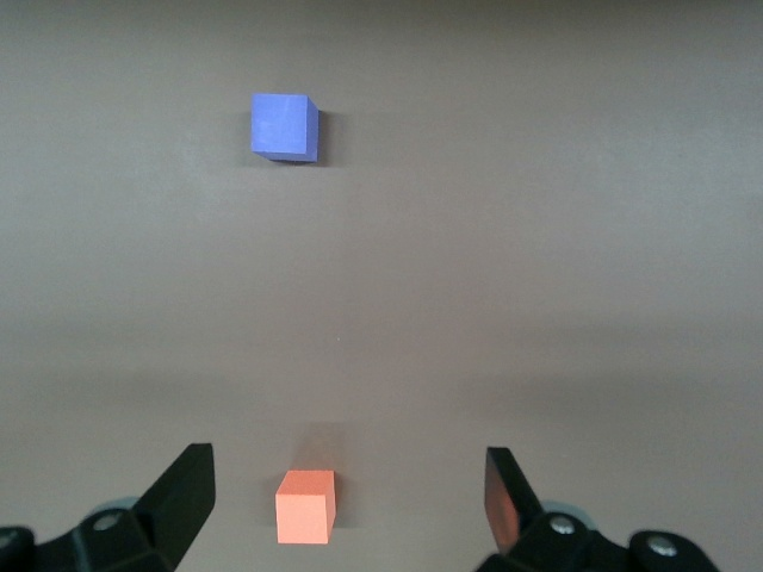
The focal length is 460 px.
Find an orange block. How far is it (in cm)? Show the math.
Location: (306, 507)
Edges: (305, 470), (305, 543)
Span in the image = 543 - 470 = 73 px
Physical span: about 8.5 cm
Distance = focal length * physical span / span in the image = 460 * 8.5 / 73 = 53.6 cm
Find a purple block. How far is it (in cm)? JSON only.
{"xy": [284, 126], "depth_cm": 48.5}
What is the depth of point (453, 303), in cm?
56.2
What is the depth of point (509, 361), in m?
0.568
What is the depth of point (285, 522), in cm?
54.7
